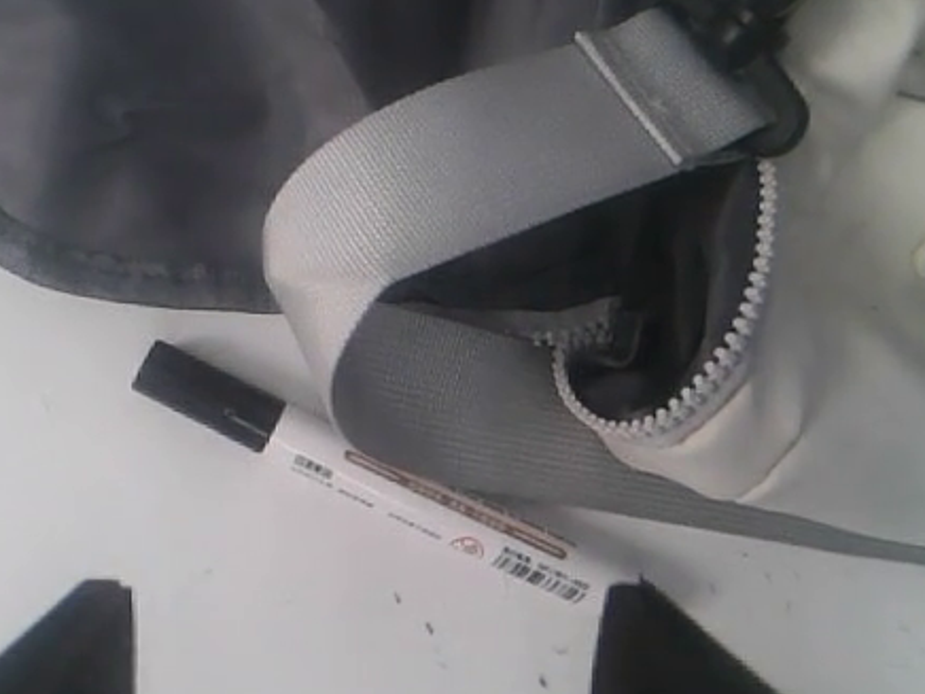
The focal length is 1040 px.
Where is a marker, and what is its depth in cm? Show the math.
Location: (463, 523)
Endpoints: (143, 369), (591, 588)
Size in pixels = √((591 − 143)² + (588 − 369)²) = 499 px
Real size ≈ 12.0 cm
Distance = focal length × real size / size in pixels = 1040 × 12.0 / 499 = 25.0 cm
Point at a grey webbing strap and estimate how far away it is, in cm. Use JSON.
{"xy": [505, 149], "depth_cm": 20.5}
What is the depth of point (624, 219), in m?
0.249
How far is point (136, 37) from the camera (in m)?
0.240
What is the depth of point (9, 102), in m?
0.234
